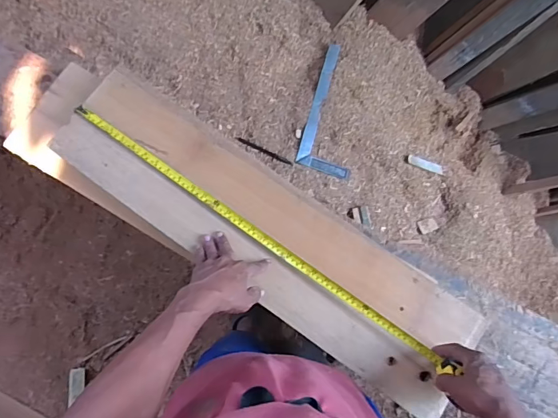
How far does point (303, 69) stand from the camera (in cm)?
102.0

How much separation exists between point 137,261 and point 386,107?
904 millimetres

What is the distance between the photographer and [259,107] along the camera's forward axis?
3.247 feet

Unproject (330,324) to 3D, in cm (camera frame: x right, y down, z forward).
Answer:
(8.6, 19.3, 70.3)

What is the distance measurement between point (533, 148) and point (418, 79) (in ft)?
1.12

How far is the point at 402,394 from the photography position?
67.5 centimetres

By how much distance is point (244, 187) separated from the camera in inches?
28.86

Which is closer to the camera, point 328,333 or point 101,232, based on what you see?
point 328,333

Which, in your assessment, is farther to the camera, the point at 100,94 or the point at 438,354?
the point at 100,94

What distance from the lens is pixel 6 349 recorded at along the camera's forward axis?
4.215ft

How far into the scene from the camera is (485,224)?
1068 millimetres

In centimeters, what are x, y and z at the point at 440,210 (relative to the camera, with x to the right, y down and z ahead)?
(41.4, 0.5, 107.9)

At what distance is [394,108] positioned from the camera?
105.6 centimetres

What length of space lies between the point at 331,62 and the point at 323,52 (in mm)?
36

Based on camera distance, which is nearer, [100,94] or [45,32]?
[100,94]

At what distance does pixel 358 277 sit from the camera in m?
0.72

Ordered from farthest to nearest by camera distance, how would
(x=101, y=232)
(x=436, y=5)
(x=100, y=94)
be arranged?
(x=101, y=232)
(x=436, y=5)
(x=100, y=94)

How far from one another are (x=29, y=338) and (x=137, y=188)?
0.88 m

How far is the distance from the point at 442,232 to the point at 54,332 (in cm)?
117.8

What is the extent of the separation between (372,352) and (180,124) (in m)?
0.51

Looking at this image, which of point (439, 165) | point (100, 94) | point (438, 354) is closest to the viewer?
point (438, 354)

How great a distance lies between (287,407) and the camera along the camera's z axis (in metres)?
0.40

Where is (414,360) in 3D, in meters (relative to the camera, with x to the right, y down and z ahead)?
(0.217, 0.242, 0.673)
